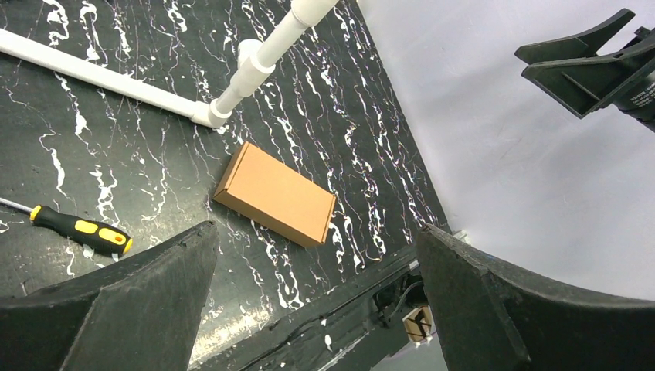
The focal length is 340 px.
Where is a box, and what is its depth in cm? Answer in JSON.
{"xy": [265, 191], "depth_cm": 50.4}
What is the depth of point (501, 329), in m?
0.079
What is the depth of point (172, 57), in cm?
53.3
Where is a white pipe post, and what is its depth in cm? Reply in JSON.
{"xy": [260, 54], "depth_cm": 39.5}
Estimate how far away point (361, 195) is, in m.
0.701
